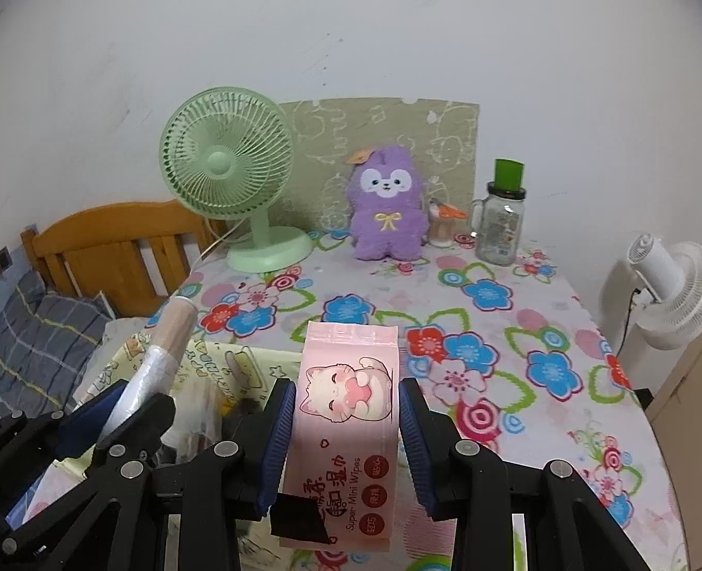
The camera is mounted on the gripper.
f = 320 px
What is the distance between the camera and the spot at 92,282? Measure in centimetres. 80.9
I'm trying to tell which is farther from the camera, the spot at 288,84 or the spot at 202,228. spot at 202,228
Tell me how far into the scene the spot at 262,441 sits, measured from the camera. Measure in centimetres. 7.7
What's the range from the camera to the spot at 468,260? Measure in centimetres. 55.8
